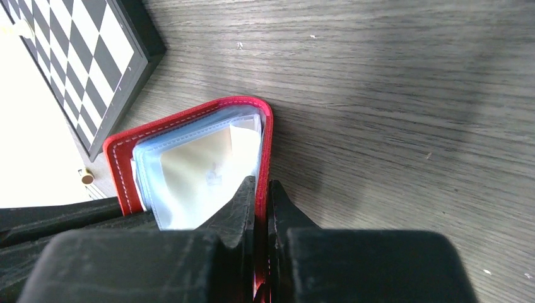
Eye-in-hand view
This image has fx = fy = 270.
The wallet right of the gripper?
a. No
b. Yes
a
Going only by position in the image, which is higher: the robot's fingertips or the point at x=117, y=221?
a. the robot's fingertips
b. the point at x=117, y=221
a
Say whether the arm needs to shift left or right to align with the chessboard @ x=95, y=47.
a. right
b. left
b
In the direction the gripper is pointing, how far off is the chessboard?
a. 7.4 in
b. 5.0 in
b
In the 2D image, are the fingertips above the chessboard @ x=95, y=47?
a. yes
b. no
b
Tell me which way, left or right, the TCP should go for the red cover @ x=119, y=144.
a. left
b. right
a
